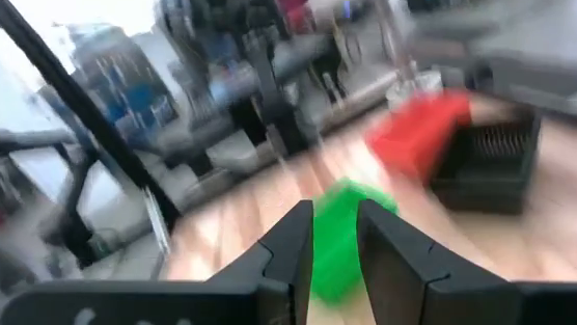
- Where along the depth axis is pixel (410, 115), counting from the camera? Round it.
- 62 cm
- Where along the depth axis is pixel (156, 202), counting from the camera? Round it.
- 85 cm
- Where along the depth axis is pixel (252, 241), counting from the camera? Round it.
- 68 cm
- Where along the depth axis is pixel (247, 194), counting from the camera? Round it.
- 88 cm
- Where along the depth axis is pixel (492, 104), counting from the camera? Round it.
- 65 cm
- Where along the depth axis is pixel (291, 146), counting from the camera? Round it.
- 83 cm
